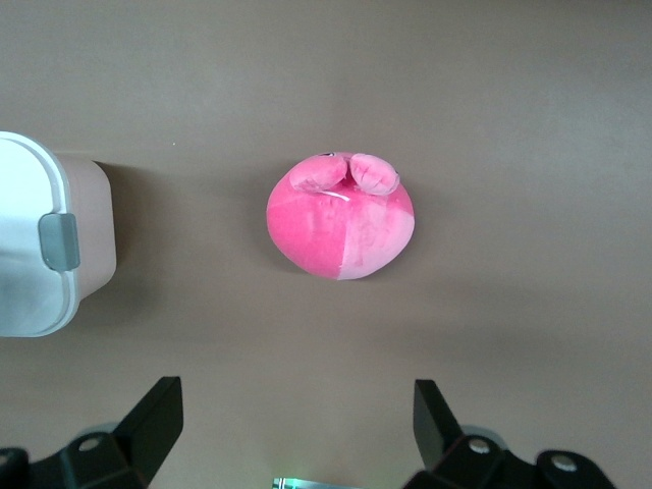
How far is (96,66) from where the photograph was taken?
54.8 centimetres

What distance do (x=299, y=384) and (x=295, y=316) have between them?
0.117 meters

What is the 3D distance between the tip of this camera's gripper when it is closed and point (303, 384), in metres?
0.499

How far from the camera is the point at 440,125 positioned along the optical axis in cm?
54.9

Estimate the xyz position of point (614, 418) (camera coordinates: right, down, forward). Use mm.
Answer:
(460, 276, 627)

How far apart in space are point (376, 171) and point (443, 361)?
0.364 m

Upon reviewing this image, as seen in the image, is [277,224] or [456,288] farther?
[456,288]

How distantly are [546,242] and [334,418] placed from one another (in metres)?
0.428

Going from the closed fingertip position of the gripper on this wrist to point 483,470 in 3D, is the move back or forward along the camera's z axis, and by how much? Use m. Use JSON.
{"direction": "back", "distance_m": 0.067}

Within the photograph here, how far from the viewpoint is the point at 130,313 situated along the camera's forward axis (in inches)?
24.42

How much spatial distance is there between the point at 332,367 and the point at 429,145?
0.368m

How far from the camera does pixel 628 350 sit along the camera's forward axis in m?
0.604

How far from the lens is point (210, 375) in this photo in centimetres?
63.7

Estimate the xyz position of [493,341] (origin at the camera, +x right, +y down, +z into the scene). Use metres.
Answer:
(0.256, 0.149, 0.609)

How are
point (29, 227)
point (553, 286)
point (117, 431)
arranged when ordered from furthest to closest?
point (553, 286) > point (29, 227) > point (117, 431)

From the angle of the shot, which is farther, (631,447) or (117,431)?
(631,447)

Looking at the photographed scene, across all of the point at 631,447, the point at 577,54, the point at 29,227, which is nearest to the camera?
the point at 29,227

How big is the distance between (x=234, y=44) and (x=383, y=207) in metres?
0.313

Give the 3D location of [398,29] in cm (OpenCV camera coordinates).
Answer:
(9.4, -29.2, 52.6)

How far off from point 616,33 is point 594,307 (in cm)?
38.3

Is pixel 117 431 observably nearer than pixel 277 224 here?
Yes

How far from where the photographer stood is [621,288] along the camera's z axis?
0.585 m

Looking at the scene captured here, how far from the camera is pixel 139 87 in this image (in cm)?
55.1

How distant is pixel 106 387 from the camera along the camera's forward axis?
2.126ft

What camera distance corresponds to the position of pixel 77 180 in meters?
0.472

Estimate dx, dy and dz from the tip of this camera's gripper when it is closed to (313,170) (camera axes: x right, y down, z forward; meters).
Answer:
(-0.004, -0.135, 0.229)

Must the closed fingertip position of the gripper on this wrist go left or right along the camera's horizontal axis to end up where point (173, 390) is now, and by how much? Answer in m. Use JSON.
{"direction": "left", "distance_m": 0.045}
